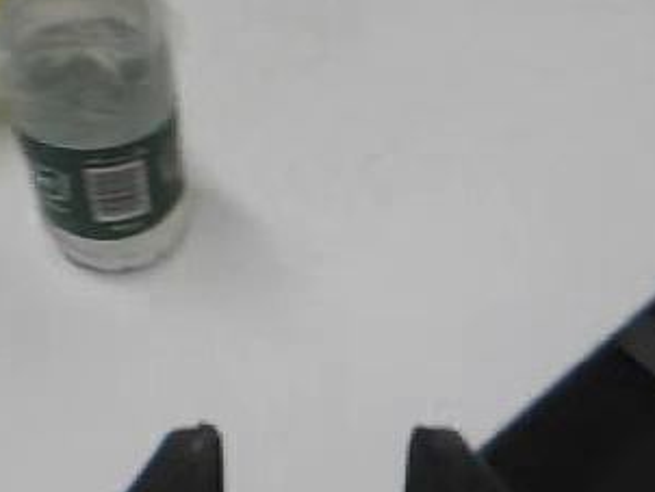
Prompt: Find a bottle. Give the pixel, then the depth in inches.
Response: column 90, row 98, 13.6 inches

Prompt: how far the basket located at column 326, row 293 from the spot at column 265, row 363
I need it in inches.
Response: Not in the image

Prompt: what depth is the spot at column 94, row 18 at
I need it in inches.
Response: Approximately 13.0 inches

